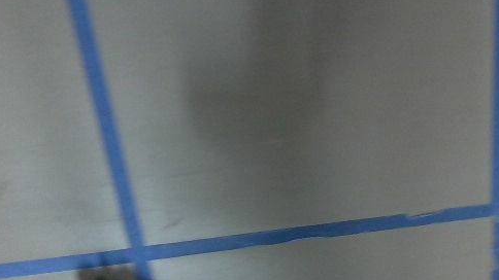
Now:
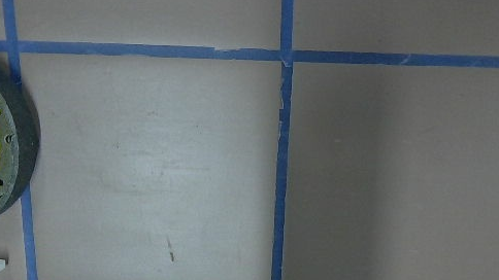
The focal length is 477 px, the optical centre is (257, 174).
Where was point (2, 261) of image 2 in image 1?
out of view
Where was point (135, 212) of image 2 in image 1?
out of view
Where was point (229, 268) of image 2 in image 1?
out of view
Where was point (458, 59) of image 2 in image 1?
out of view
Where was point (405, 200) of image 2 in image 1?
out of view
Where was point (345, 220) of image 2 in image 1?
out of view
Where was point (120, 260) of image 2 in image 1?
out of view
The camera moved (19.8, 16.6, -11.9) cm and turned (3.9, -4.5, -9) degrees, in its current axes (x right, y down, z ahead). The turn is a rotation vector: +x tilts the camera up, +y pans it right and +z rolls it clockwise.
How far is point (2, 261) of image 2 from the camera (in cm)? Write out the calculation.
In image 1: out of view, so can't triangulate
Depth by eye ~ 46.4 cm
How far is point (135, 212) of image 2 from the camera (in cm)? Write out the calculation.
In image 1: out of view, so can't triangulate
Depth by eye ~ 45.2 cm
